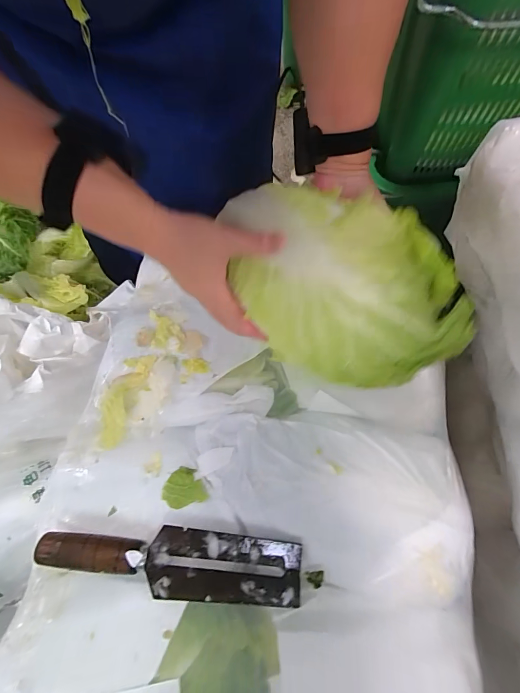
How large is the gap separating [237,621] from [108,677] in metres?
0.117

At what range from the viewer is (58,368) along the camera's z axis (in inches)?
19.48

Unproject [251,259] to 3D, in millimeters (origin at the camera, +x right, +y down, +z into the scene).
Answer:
(-8, -83, 314)

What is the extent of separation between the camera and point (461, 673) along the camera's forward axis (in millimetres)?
286

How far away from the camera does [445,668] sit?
0.937ft

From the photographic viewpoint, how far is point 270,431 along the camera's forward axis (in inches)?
14.84

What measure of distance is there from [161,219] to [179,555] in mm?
313

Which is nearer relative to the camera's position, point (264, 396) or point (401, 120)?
point (264, 396)

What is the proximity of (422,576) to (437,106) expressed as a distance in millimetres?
587

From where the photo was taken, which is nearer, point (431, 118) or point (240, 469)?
point (240, 469)

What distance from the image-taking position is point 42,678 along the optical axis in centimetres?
29.3

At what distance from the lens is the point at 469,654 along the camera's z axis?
296mm

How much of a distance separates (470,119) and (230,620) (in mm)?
704

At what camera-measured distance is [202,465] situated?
0.359 m

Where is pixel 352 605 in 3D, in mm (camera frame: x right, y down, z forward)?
(85, 237, 302)

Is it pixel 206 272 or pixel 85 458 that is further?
pixel 85 458

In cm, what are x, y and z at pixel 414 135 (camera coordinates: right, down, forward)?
(24.1, -32.8, 51.3)

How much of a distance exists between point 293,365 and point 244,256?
0.157 m

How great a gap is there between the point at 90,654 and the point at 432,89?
76.3 centimetres

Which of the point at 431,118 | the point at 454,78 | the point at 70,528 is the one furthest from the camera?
the point at 431,118

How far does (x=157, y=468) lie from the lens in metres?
0.358

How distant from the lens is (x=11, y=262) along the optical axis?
597mm

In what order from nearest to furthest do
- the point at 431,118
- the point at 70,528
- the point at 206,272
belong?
the point at 206,272 → the point at 70,528 → the point at 431,118
